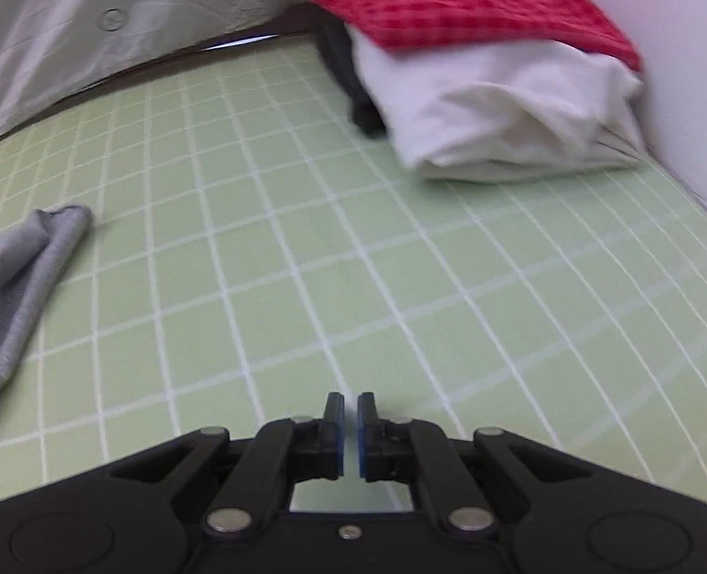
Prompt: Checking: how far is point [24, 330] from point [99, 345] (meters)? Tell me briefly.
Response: Measured point to point, point [24, 330] and point [99, 345] are 0.054 m apart.

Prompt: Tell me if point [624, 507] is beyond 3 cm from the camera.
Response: Yes

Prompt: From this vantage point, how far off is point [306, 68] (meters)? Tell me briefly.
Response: Along the camera's viewing axis, point [306, 68] is 0.376 m out.

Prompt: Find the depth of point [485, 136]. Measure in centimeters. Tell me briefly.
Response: Point [485, 136] sits 22.5 cm from the camera.

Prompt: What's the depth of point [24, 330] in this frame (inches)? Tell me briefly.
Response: Point [24, 330] appears at a camera distance of 6.9 in.

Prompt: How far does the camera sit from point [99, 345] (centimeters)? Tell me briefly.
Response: Point [99, 345] has a depth from the camera of 18.2 cm.

